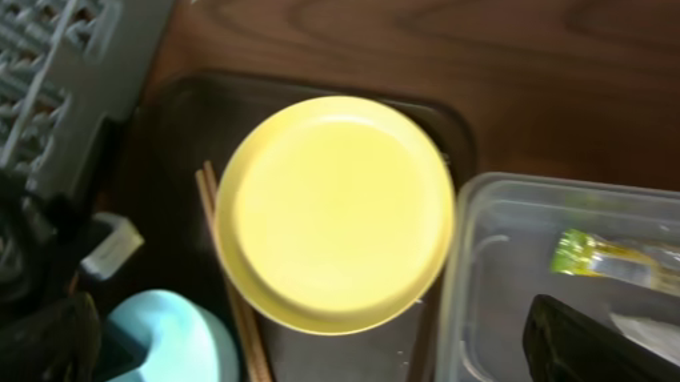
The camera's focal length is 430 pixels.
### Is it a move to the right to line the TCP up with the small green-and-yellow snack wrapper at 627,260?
yes

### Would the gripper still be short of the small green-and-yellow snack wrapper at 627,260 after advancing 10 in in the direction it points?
no

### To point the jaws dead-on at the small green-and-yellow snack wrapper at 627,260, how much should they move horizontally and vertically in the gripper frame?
7.6 in to the right, then 3.3 in down

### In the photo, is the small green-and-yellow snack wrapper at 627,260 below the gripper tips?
no

